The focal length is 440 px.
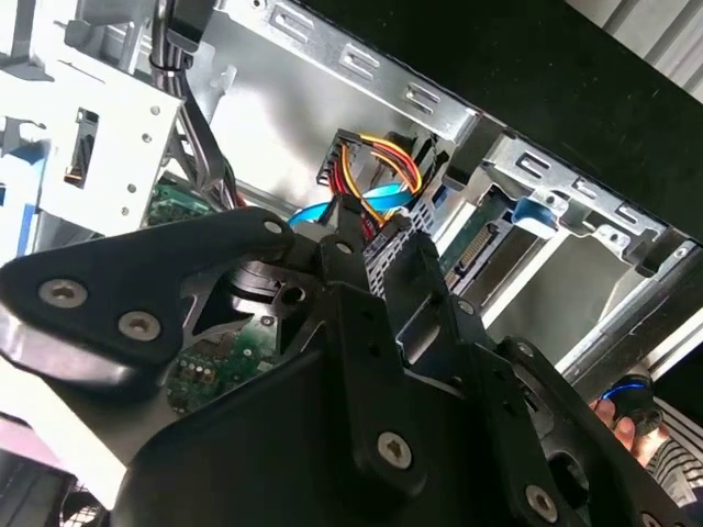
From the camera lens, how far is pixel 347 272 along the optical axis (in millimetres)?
109

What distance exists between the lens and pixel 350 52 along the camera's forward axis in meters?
0.13

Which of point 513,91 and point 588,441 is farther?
point 513,91

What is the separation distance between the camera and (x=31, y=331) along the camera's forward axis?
6.1 centimetres

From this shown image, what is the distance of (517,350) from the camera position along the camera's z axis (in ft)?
0.38

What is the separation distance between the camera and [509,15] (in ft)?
0.40

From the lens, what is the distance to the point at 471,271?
7.51 inches

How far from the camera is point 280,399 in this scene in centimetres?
7.1

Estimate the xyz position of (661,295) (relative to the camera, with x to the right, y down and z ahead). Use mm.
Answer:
(130, 14, 179)

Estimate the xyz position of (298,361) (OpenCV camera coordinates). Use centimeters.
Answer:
(-0.9, 1.9, 8.1)

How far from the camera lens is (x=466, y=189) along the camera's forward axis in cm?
19.2

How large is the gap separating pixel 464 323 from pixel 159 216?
26.6 cm

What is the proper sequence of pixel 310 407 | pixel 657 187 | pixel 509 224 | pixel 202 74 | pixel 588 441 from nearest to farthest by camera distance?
pixel 310 407 < pixel 588 441 < pixel 657 187 < pixel 509 224 < pixel 202 74

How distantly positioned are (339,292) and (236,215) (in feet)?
0.11

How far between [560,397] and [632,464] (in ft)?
0.06

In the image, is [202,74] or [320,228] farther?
[202,74]

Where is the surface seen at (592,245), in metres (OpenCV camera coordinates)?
(0.133, -0.009, 0.236)

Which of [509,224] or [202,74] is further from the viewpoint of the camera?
[202,74]

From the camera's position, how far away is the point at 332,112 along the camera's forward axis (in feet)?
0.99

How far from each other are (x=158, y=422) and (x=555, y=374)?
0.313 feet

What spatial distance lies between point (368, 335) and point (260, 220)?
0.04 meters

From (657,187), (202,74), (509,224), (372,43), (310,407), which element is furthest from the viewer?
(202,74)

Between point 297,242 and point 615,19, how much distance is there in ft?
0.98
